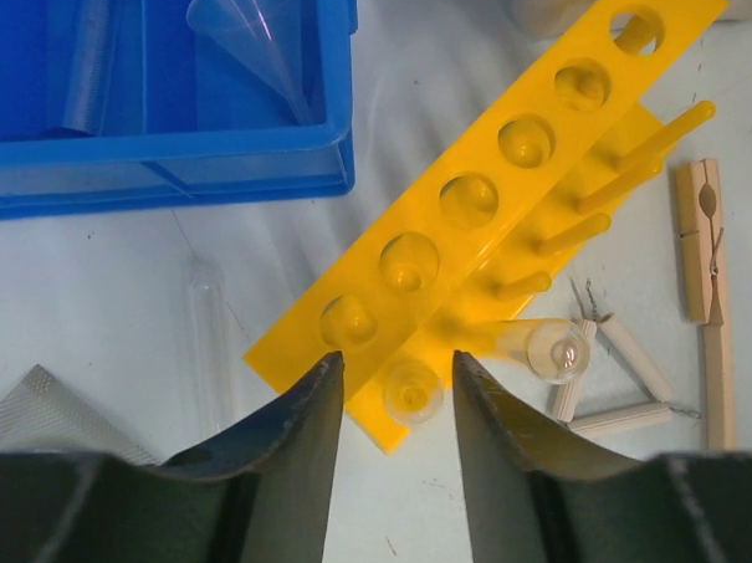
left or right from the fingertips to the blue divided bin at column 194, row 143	Left.
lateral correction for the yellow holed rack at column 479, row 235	Right 0.030 metres.
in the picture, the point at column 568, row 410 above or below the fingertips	Below.
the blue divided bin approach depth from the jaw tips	0.078 metres.
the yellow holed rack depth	0.177 metres.
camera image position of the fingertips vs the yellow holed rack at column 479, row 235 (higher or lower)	Lower.
